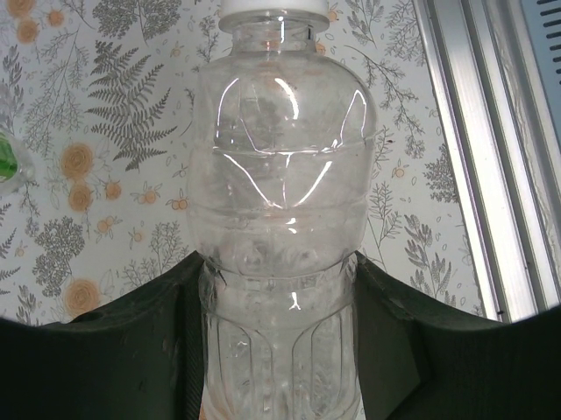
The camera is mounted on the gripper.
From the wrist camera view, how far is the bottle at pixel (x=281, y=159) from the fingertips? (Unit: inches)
That's about 2.7 in.
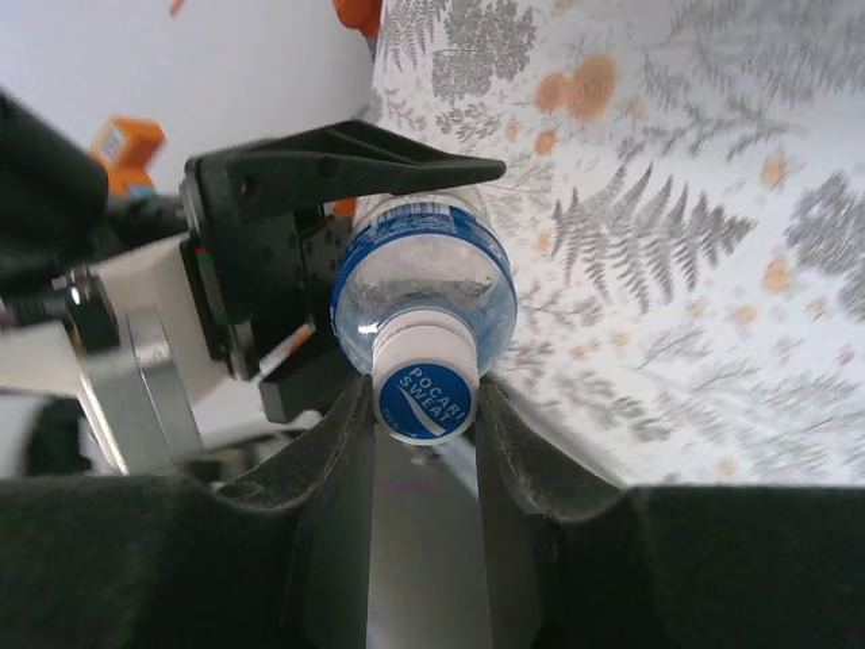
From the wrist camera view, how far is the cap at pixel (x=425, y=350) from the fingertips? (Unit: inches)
That's about 0.7 in.
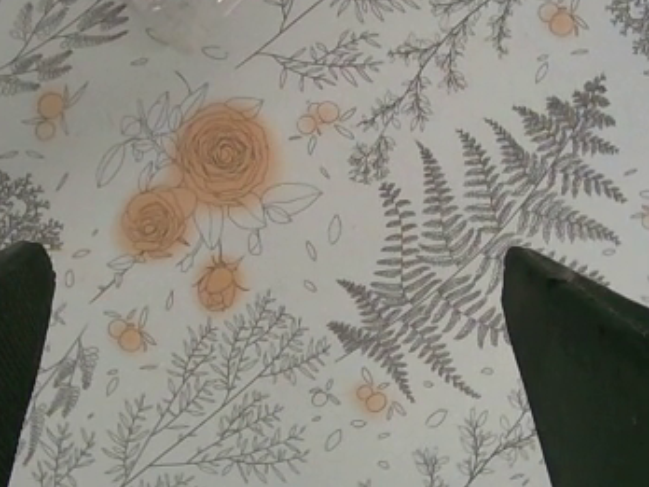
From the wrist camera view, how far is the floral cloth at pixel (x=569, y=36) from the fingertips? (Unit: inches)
That's about 8.5 in.
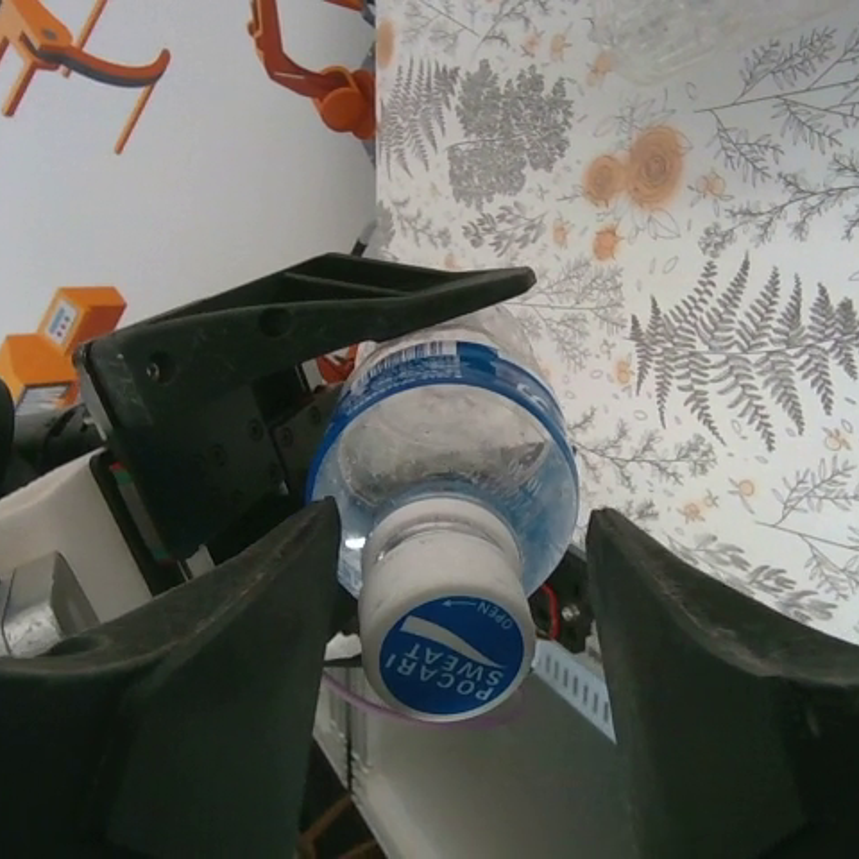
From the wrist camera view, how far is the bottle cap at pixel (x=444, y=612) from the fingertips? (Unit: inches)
That's about 1.5 in.
